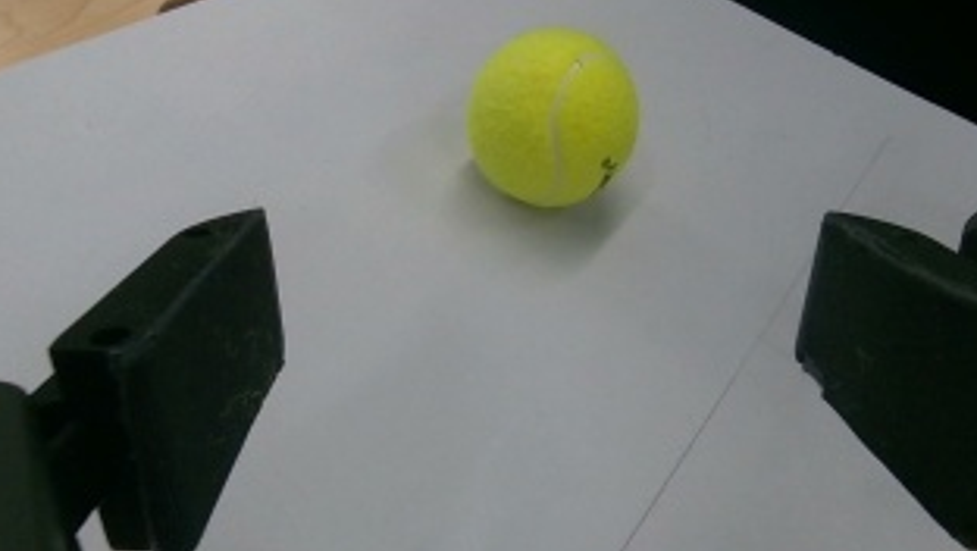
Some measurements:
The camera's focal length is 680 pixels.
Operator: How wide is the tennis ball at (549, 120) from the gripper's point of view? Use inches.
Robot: Approximately 2.5 in.
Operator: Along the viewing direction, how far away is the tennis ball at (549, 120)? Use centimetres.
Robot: Approximately 23.7 cm.
